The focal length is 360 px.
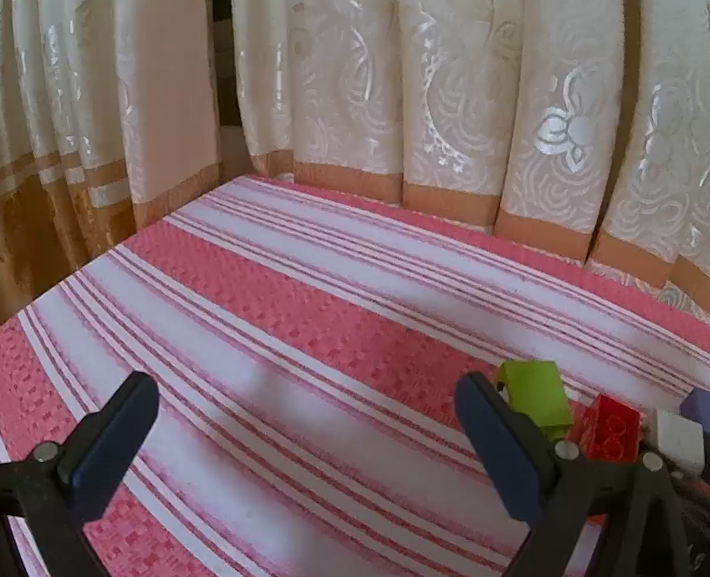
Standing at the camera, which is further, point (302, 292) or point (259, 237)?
point (259, 237)

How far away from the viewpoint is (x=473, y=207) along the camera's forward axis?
1.039 ft

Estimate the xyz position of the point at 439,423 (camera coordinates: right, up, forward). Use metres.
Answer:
(0.044, -0.068, 0.170)

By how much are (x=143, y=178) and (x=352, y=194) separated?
0.698 feet

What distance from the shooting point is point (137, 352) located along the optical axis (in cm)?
18.8

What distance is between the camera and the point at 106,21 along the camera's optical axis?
11.37 inches

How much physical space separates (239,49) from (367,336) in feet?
1.07

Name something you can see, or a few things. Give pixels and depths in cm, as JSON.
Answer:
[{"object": "green brick", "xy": [538, 396], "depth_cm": 14.7}]

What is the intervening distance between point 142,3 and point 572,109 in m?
0.36

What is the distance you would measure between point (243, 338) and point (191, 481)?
0.09 meters

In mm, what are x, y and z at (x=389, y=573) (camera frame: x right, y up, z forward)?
(19, -115, 111)

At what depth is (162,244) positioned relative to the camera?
283mm

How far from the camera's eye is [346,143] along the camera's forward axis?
1.081 ft

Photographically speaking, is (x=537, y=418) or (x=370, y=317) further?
(x=370, y=317)

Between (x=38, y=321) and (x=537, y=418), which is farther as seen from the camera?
(x=38, y=321)

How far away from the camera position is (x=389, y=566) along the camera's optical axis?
0.11 metres

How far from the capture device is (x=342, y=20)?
0.801ft

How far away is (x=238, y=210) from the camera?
0.33m
